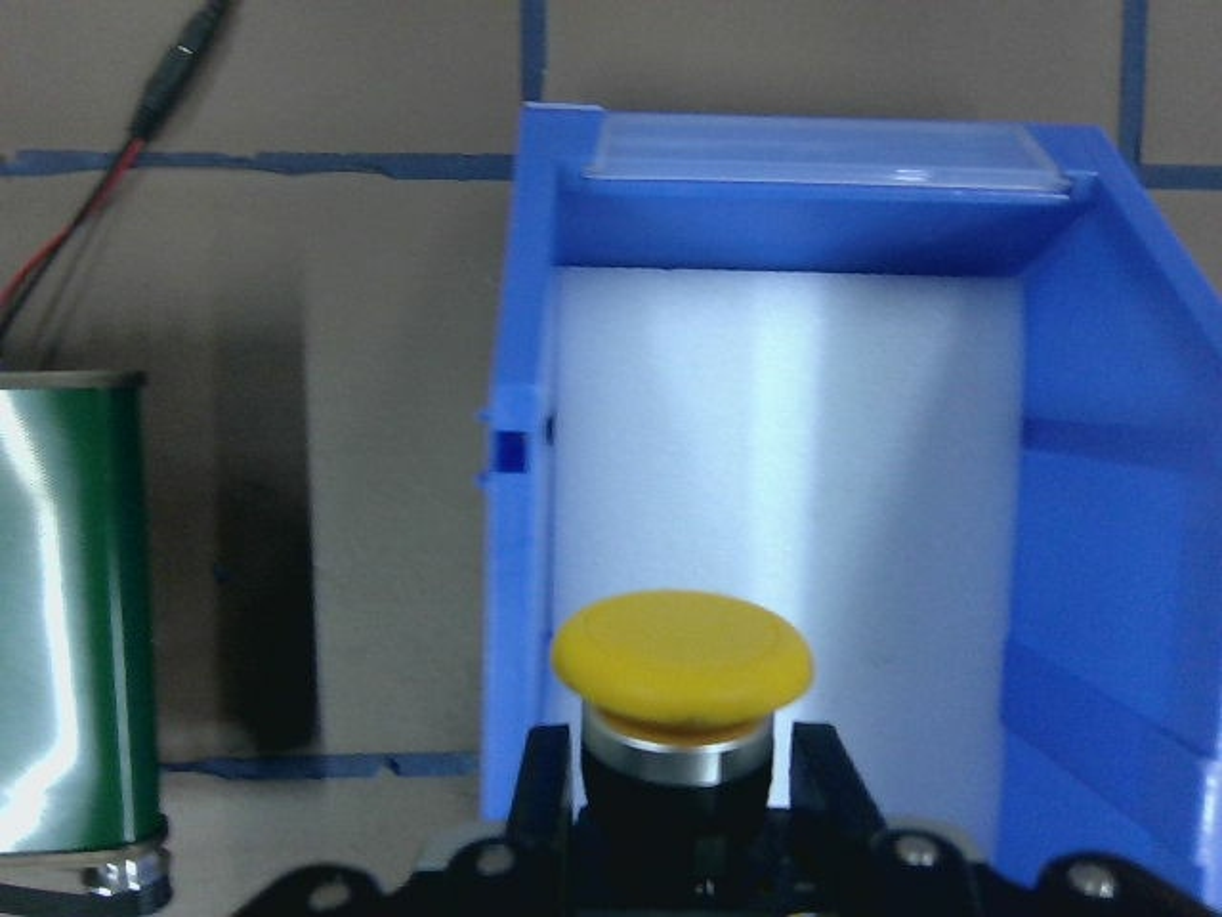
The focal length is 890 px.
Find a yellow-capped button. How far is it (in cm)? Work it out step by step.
Position in the image: (663, 660)
Endpoints: (552, 662), (812, 662)
Apparent size = 812 - 552 = 260 px
Real size ≈ 4.2 cm
Distance = focal length * real size / apparent size = 890 * 4.2 / 260 = 14.4 cm
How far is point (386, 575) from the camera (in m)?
0.36
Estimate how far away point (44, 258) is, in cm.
33.9
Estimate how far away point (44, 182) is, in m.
0.34
